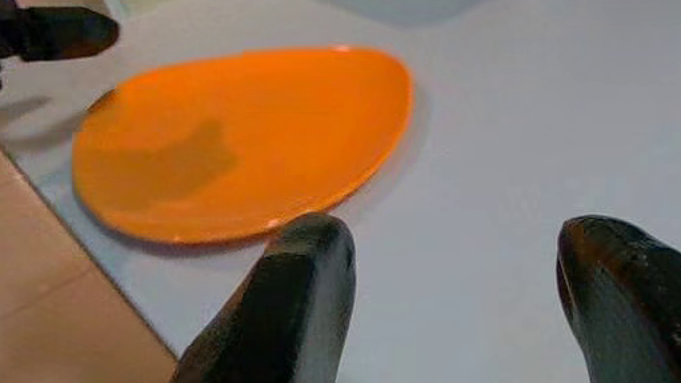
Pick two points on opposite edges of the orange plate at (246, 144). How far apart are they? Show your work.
Real size: about 20.5 cm
Opposite edges: (74, 174), (408, 116)
Size in the image = sqrt((408 - 74)^2 + (174 - 116)^2) = 339 px
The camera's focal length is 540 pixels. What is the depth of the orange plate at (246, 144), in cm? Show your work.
Distance from the camera = focal length * real size / size in the image = 540 * 20.5 / 339 = 32.7 cm
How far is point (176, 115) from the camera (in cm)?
37.9
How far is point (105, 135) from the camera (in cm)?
35.8
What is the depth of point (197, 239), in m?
0.266
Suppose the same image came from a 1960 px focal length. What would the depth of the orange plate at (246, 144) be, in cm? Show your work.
Distance from the camera = focal length * real size / size in the image = 1960 * 20.5 / 339 = 118.5 cm
